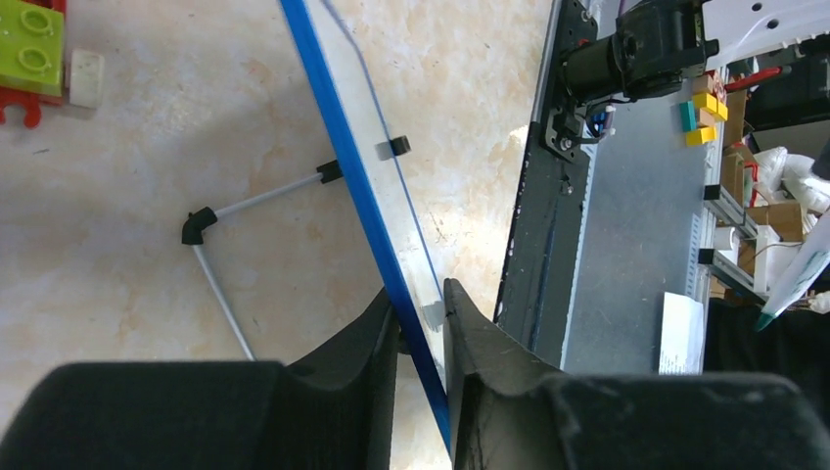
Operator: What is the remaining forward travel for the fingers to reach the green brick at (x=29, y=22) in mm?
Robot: 97 mm
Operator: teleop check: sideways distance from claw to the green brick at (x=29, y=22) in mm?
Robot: 162 mm left
